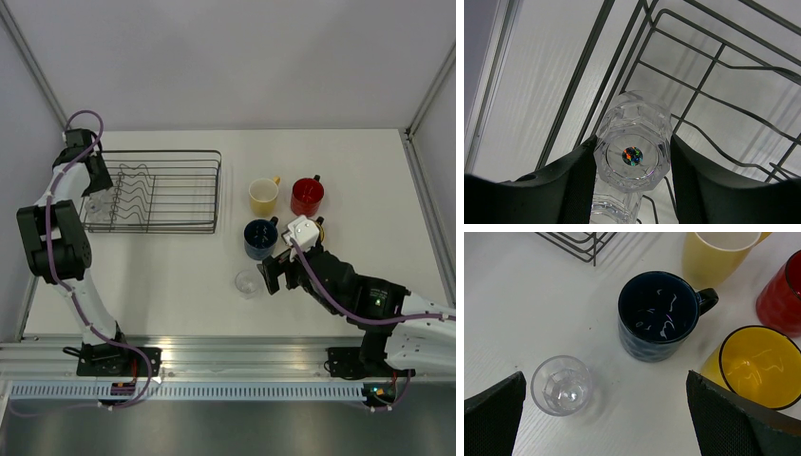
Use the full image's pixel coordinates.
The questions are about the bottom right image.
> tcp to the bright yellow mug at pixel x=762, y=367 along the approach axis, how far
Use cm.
10.7
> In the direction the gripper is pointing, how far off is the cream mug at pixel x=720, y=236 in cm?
25.4
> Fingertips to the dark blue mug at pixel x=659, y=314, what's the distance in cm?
23.4
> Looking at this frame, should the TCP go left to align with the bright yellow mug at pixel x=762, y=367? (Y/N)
N
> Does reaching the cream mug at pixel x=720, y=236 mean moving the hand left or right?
right
